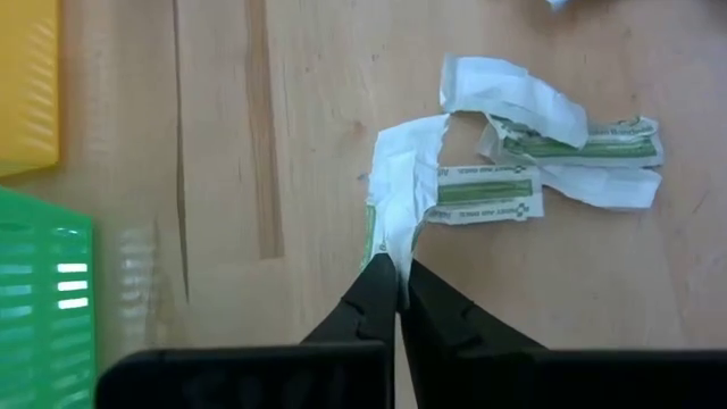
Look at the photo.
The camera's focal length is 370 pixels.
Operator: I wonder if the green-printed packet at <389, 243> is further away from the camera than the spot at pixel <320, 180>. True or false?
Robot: false
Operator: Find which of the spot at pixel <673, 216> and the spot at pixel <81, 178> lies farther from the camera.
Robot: The spot at pixel <81, 178> sits farther back.
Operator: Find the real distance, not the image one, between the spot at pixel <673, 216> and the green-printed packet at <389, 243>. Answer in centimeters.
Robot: Approximately 9.4 cm.
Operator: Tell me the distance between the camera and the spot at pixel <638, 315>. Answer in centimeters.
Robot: 11.7 cm or so.
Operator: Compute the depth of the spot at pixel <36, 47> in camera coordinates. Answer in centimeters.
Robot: Close to 16.5 cm.
